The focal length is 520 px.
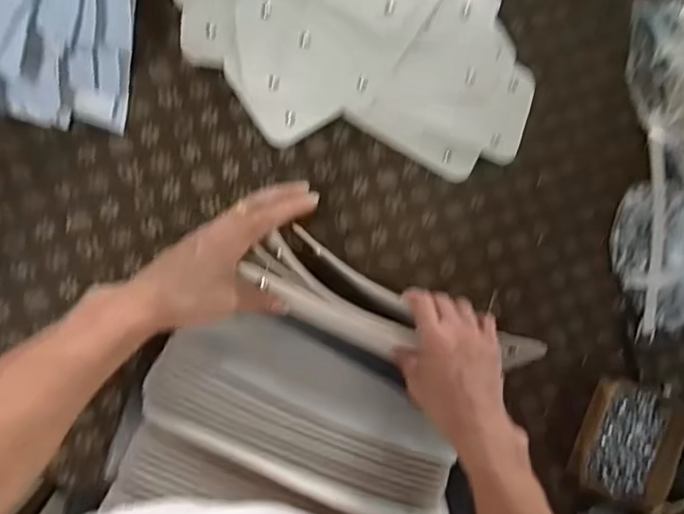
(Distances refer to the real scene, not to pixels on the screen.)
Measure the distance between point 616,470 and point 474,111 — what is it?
493 millimetres

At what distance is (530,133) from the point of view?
2.143 feet

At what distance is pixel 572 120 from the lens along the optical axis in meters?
0.656

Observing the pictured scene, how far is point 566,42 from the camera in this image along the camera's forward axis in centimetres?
64.9

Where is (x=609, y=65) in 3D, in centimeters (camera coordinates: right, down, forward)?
(35.4, -25.3, 65.9)

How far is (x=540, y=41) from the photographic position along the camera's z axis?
2.122ft

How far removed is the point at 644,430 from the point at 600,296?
0.186 meters

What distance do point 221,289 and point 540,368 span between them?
0.420m

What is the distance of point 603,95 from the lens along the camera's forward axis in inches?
25.87

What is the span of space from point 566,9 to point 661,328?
43.1 centimetres

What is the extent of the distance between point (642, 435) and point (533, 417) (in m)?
0.152

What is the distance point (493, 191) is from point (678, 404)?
37.3 centimetres

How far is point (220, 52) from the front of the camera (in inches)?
23.84

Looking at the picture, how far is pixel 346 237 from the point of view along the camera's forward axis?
63.1 centimetres

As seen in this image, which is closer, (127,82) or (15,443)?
(15,443)

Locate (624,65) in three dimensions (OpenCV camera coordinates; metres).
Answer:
(0.379, -0.255, 0.664)

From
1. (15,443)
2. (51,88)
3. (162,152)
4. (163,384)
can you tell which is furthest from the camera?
(162,152)

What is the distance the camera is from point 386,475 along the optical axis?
0.499 meters

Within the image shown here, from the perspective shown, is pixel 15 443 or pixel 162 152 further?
pixel 162 152

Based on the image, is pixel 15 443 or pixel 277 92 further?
pixel 277 92

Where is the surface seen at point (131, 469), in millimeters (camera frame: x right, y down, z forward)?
(-184, 190, 485)

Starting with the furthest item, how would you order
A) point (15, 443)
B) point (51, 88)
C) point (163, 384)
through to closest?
1. point (51, 88)
2. point (163, 384)
3. point (15, 443)

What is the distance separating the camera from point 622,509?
0.618 m
